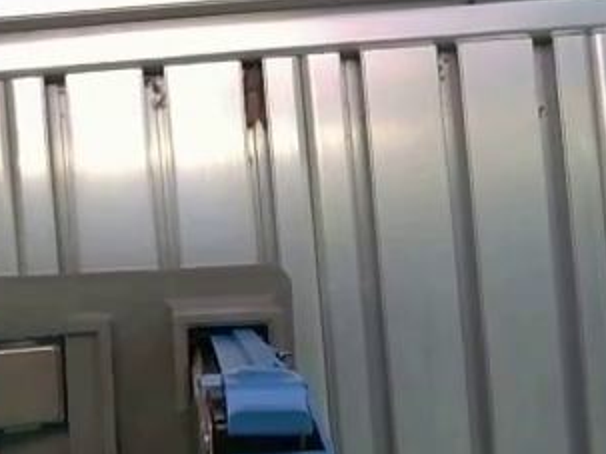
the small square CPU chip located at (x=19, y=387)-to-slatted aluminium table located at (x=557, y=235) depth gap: 2.2 inches
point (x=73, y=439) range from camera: 11.5 inches
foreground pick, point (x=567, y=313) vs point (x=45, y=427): point (x=45, y=427)
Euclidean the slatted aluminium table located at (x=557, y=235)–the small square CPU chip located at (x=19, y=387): 8.8 inches
